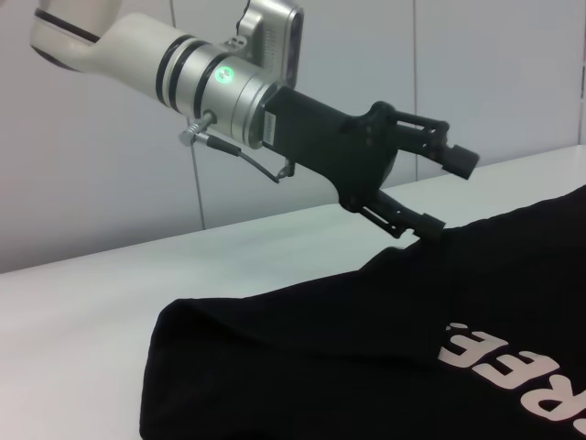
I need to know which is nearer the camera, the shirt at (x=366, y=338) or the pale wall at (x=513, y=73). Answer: the shirt
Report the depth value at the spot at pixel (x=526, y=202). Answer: 78.5 centimetres
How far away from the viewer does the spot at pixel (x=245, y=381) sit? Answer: 38.6 centimetres
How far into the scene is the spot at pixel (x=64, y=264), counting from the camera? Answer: 70.7 centimetres
